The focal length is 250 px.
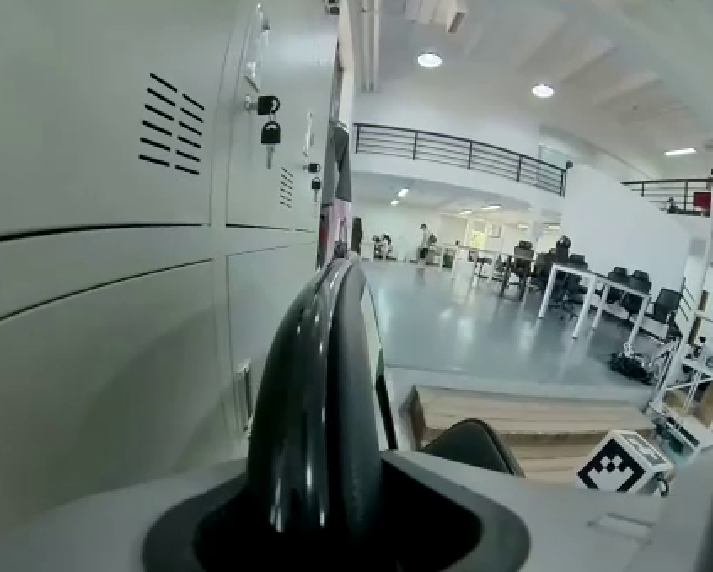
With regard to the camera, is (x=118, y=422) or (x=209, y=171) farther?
(x=209, y=171)

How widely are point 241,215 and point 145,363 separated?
18.8 cm

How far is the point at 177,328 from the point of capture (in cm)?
16.6

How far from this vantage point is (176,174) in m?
0.150

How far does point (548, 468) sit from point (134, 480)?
1.530 meters

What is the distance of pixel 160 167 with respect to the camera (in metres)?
0.134

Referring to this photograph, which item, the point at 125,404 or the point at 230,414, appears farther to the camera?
the point at 230,414

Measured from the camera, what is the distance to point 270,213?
35.6 centimetres

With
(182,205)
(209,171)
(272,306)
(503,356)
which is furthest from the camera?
(503,356)

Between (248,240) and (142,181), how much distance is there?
0.172 meters

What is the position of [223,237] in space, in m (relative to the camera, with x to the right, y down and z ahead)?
(-0.128, -0.051, 0.230)

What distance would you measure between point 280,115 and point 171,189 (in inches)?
10.45

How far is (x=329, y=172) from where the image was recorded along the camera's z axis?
1.515 meters

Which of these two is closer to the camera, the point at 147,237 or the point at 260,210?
the point at 147,237

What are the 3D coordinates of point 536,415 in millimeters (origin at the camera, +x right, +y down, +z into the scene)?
(1023, 674, 1153)

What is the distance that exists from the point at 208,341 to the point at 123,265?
12.1cm

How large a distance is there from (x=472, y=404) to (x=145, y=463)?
1448 millimetres

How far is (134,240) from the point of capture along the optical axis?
0.119 metres

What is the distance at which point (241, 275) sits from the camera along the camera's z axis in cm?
28.0

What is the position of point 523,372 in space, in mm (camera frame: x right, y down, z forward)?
(1116, 528, 1478)

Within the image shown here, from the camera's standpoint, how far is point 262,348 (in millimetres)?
370

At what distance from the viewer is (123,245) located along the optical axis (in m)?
0.111

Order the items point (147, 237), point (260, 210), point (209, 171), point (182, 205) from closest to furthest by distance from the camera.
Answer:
point (147, 237)
point (182, 205)
point (209, 171)
point (260, 210)
